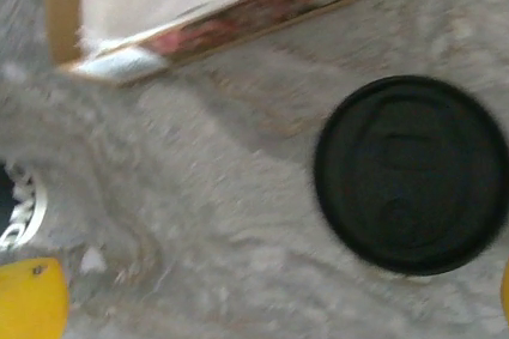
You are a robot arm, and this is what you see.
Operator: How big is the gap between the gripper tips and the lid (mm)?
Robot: 116 mm
